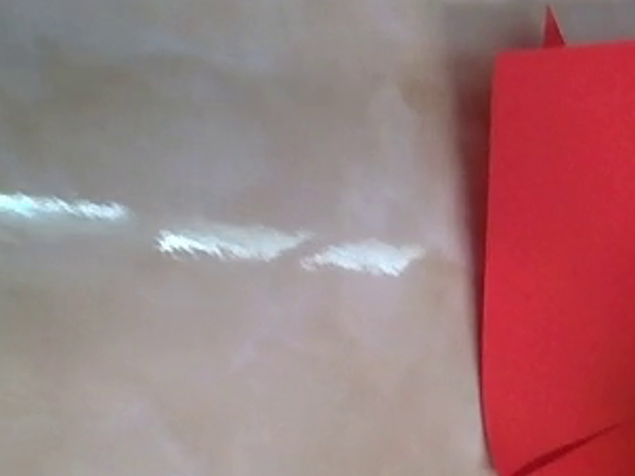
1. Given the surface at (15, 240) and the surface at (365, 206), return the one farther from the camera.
surface at (365, 206)
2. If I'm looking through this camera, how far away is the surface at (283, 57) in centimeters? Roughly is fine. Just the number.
15
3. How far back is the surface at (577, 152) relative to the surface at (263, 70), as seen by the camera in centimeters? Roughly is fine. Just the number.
4
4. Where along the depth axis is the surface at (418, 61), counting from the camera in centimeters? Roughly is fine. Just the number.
17
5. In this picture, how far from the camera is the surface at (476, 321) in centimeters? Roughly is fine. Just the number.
18
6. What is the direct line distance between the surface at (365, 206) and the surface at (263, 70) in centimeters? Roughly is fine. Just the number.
3
